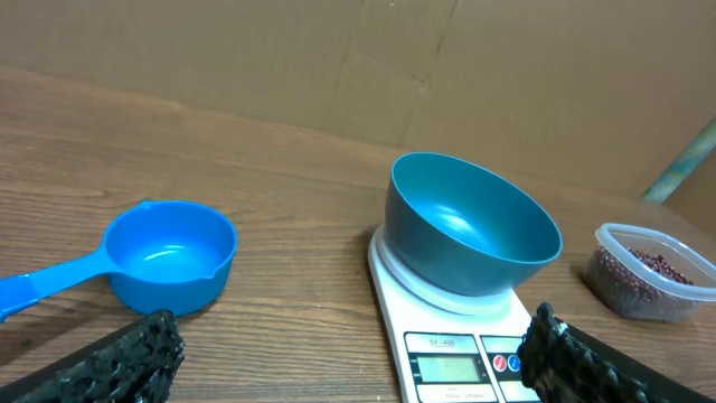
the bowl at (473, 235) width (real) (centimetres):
14
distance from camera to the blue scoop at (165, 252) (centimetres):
29
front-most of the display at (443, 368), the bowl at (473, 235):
display
